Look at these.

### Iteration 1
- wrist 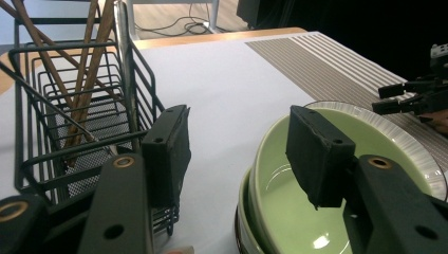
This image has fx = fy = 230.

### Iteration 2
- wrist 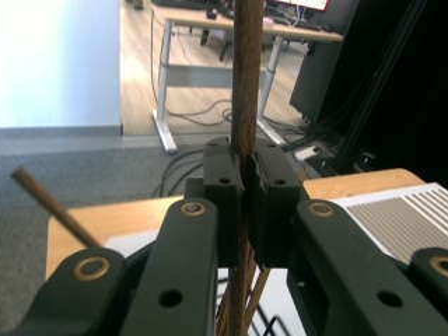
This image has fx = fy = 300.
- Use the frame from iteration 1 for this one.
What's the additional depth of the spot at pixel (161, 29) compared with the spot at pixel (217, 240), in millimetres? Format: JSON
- {"answer_mm": 1849}
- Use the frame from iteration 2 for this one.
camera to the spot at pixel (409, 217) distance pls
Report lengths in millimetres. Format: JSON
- {"answer_mm": 570}

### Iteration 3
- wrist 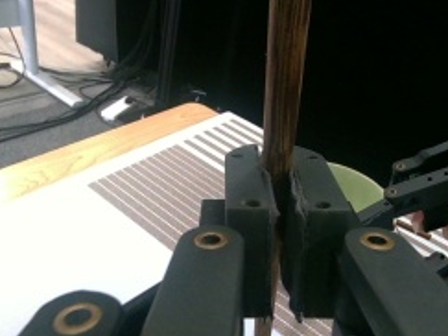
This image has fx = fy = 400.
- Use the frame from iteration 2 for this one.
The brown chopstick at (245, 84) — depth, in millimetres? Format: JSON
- {"answer_mm": 92}
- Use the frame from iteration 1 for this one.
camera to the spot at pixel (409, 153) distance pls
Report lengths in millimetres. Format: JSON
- {"answer_mm": 308}
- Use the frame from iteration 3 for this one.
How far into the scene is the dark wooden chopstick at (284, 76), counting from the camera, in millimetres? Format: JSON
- {"answer_mm": 83}
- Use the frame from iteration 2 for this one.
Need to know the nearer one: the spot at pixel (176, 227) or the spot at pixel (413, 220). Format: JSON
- {"answer": "spot at pixel (176, 227)"}
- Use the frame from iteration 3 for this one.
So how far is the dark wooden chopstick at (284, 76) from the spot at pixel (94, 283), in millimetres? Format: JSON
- {"answer_mm": 330}
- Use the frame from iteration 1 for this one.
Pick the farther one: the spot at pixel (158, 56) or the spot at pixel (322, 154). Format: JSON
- {"answer": "spot at pixel (158, 56)"}
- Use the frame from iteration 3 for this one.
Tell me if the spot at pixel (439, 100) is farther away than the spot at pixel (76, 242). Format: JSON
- {"answer": true}
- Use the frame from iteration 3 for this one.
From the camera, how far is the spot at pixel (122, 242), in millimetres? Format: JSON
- {"answer_mm": 406}
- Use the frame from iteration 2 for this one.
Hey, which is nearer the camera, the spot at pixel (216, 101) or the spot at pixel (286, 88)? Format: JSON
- {"answer": "spot at pixel (216, 101)"}
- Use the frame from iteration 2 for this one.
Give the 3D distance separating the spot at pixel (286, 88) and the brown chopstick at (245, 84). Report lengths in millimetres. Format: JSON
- {"answer_mm": 3129}
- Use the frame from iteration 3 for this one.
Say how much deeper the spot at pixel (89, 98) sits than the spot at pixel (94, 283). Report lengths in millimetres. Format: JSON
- {"answer_mm": 1586}
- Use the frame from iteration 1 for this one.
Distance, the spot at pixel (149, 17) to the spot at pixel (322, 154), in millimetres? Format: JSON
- {"answer_mm": 2515}
